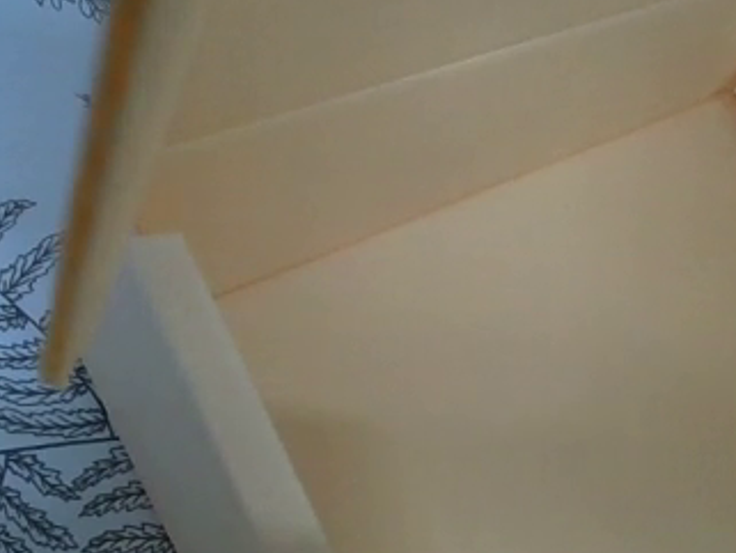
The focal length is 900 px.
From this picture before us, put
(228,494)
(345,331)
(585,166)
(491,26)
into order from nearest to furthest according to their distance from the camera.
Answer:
(228,494) < (491,26) < (345,331) < (585,166)

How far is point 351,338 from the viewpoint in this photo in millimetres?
131

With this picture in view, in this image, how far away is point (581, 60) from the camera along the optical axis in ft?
0.422

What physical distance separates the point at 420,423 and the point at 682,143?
8.4cm

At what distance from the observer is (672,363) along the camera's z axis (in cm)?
15.6

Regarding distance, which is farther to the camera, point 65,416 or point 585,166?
point 585,166

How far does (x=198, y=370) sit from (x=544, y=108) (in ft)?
0.251

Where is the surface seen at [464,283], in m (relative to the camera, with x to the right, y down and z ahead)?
(0.015, 0.001, 0.142)

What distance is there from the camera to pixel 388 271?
136 mm

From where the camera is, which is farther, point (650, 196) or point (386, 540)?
point (650, 196)

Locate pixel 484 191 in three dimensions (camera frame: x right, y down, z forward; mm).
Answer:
(19, -14, 149)

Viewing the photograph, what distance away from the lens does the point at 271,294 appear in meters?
0.127

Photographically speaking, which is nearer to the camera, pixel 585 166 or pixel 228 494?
pixel 228 494

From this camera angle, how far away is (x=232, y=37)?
80 millimetres

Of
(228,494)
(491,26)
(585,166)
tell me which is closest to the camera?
(228,494)

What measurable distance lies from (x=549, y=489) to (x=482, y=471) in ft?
0.039

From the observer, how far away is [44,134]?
0.416ft

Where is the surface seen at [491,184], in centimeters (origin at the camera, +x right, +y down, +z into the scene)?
(2.1, -1.5, 14.9)

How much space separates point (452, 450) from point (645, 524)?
0.036m

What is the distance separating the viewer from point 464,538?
0.422 ft

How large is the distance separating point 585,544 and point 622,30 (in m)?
0.077

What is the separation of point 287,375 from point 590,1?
0.063 meters

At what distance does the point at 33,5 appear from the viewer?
0.133 meters
